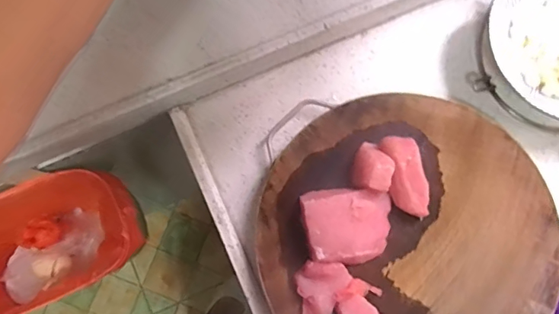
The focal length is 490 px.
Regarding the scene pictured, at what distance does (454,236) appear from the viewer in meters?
0.52

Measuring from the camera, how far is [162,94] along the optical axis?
53.2cm

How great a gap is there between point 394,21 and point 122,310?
1041 millimetres

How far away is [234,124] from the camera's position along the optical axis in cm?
58.1

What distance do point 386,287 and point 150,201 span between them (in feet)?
2.96

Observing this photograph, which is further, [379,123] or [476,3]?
[476,3]

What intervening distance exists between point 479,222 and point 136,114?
388 millimetres

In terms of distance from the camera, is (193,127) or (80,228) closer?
(193,127)

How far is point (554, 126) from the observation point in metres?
0.57

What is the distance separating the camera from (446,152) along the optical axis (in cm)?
53.3

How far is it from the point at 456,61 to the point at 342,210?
0.25 metres

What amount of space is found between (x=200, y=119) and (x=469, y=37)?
34.1 centimetres

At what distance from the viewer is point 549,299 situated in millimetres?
508

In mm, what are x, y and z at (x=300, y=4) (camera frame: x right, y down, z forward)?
(24, -175, 559)

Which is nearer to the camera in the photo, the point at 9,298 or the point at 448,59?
the point at 448,59

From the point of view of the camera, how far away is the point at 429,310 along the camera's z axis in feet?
1.66

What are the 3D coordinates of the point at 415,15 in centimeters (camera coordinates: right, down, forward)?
(16.8, -17.4, 60.2)

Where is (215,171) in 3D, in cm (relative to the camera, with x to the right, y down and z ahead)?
(-7.5, 1.7, 56.7)

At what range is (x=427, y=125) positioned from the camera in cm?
53.7

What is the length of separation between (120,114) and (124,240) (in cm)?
18.3

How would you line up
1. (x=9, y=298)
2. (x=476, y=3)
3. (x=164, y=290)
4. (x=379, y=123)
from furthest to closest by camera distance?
(x=164, y=290) → (x=9, y=298) → (x=476, y=3) → (x=379, y=123)

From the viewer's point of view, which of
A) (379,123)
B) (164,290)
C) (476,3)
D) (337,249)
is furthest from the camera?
(164,290)

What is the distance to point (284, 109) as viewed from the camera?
584mm
